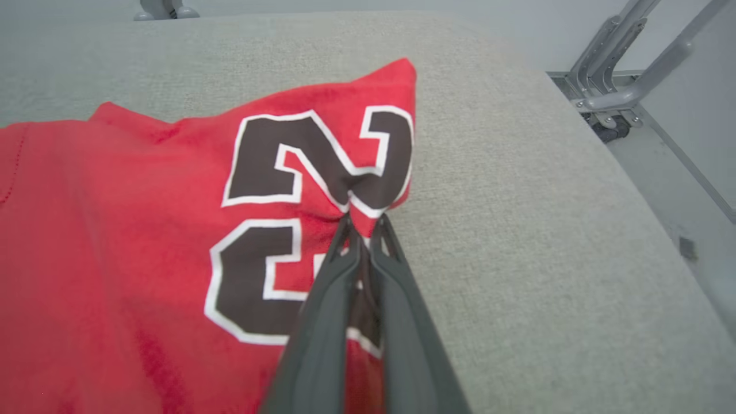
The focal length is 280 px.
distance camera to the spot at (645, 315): 5.7 in
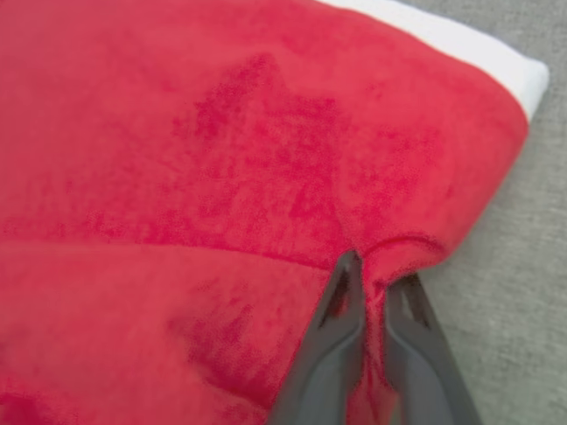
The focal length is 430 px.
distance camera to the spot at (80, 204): 5.3 in
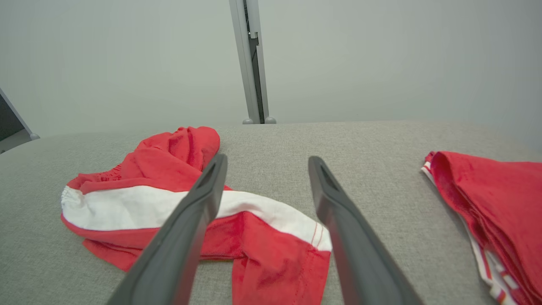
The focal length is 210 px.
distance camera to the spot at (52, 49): 24.9 in
